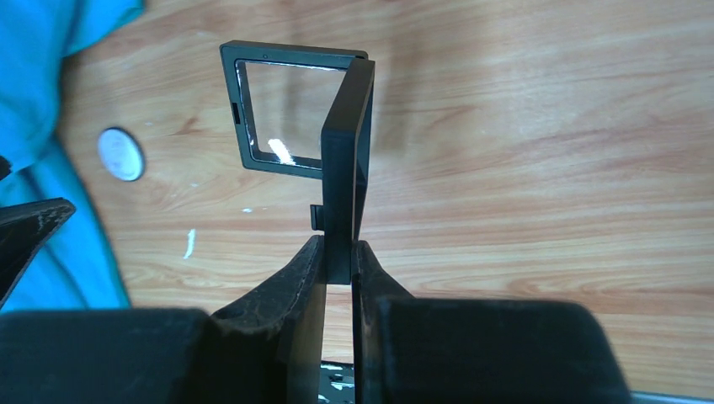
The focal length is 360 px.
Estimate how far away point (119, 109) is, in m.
0.266
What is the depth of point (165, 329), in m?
0.033
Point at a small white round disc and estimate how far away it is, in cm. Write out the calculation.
Location: (117, 146)
Endpoints: (108, 128), (133, 180)
Span in the image = sqrt((133 - 108)^2 + (180 - 128)^2) = 58 px
True span ≈ 4.2 cm
Distance from the camera = focal length * true span / span in the image = 360 * 4.2 / 58 = 26.1 cm
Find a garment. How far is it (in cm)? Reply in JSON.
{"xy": [70, 279], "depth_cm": 36.0}
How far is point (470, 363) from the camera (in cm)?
3.0
